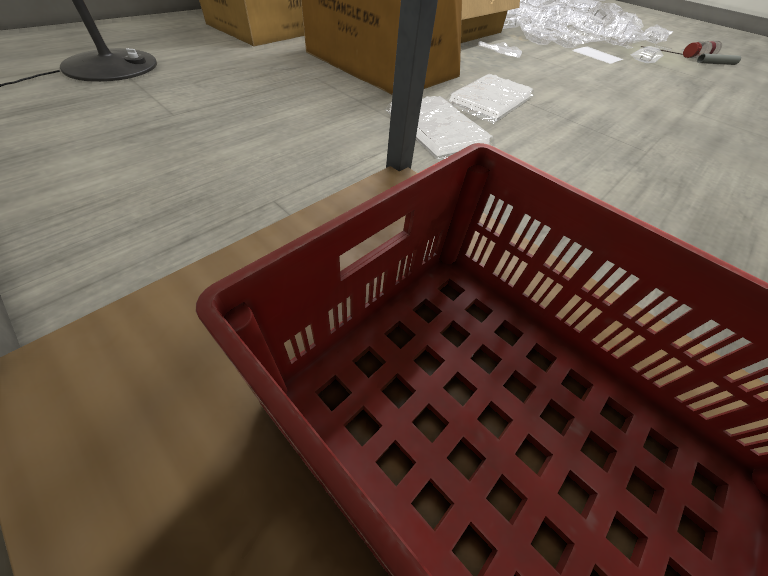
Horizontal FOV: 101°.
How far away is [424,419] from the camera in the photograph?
1.029 feet

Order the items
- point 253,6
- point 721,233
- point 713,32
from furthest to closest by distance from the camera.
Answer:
point 713,32 → point 253,6 → point 721,233

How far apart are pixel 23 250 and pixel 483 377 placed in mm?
954

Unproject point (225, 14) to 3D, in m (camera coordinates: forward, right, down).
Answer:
(1.535, -0.770, -1.328)

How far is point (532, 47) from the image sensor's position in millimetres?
1888

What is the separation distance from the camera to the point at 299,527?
0.835 ft

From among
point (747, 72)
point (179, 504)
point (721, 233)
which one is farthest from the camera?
point (747, 72)

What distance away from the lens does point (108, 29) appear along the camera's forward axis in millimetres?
1522

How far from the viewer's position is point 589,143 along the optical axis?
1182 millimetres

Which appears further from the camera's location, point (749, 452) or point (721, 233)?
point (721, 233)

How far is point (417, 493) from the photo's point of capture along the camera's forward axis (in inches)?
10.43

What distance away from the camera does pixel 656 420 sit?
31.9 cm

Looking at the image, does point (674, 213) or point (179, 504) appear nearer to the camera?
point (179, 504)

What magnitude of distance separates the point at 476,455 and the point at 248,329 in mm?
238

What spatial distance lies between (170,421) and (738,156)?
6.279 feet

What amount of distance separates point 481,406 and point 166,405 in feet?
1.003

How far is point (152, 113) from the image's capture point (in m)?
1.068

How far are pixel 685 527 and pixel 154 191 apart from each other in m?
1.119

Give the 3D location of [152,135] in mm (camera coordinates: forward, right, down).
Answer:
(985, -721, -475)

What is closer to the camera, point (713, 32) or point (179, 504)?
point (179, 504)

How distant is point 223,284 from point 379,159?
0.913 m

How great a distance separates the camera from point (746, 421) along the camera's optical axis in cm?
27.5

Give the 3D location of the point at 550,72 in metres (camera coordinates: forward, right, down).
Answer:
(1.638, 0.863, -1.116)
